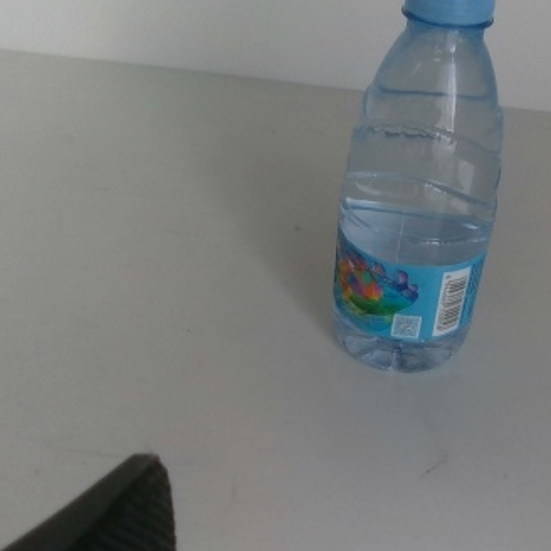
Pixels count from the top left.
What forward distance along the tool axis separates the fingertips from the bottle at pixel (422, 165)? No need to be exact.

0.19m ahead.

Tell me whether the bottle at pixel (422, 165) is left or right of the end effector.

That's right.

